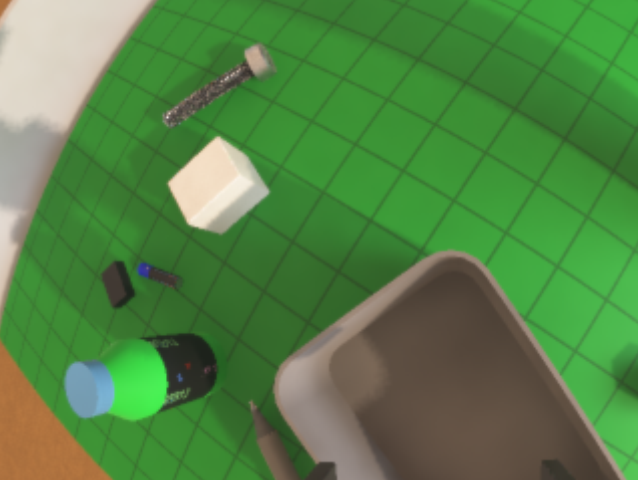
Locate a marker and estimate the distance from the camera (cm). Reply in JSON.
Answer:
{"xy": [275, 452], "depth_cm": 27.6}

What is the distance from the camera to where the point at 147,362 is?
23.5cm

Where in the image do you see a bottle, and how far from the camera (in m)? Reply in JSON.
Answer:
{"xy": [147, 376], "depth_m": 0.231}

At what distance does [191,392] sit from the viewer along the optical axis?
272mm

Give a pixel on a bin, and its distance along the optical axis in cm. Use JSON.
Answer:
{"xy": [440, 394], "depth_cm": 25.7}

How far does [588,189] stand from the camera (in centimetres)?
24.8

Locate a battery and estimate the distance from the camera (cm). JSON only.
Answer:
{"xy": [161, 276], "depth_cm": 33.3}

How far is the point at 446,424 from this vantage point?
25.3cm

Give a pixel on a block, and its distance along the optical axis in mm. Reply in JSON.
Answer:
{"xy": [217, 187], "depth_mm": 283}

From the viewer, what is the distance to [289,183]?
318 millimetres

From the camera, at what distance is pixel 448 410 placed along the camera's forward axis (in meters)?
0.254

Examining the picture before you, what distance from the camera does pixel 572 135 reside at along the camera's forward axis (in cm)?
25.7

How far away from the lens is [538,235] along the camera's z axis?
0.836ft
